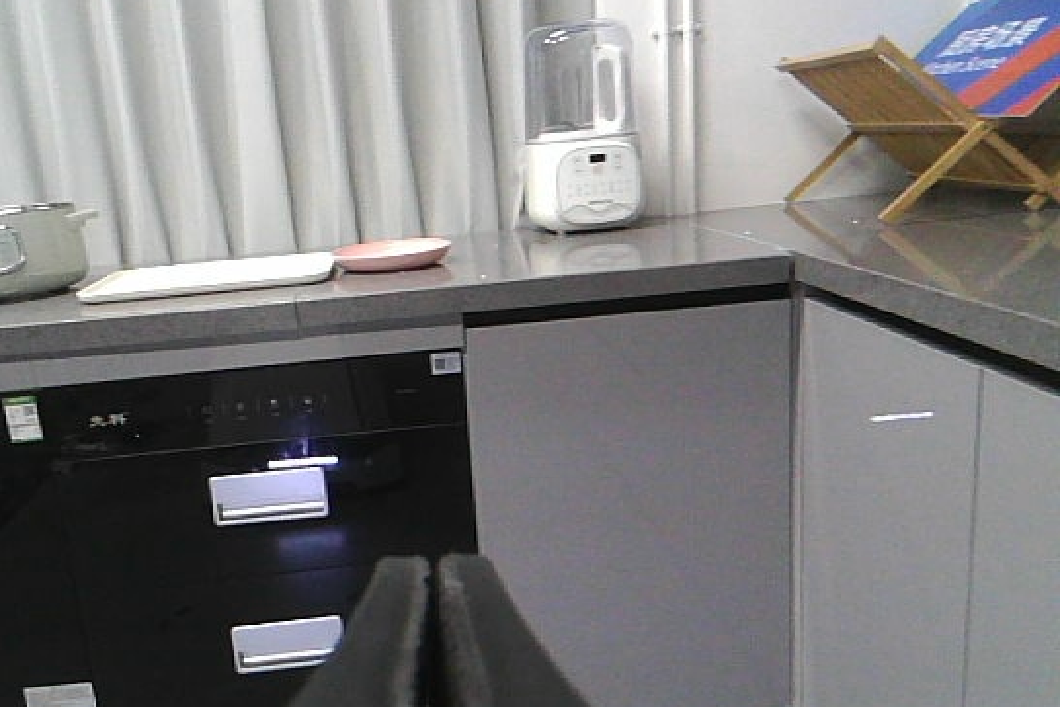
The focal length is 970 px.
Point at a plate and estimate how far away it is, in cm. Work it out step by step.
Location: (416, 250)
Opposite edges: (336, 258), (446, 252)
Span in the image = √((446 − 336)² + (258 − 252)²) = 110 px
Physical span ≈ 17.0 cm
Distance from the camera = focal length × physical span ÷ span in the image = 970 × 17.0 ÷ 110 = 149.9 cm
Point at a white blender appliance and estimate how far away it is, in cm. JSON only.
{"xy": [584, 172], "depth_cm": 170.4}
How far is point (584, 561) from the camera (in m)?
1.444
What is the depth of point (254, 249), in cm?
191.5
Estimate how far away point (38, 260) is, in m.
1.501
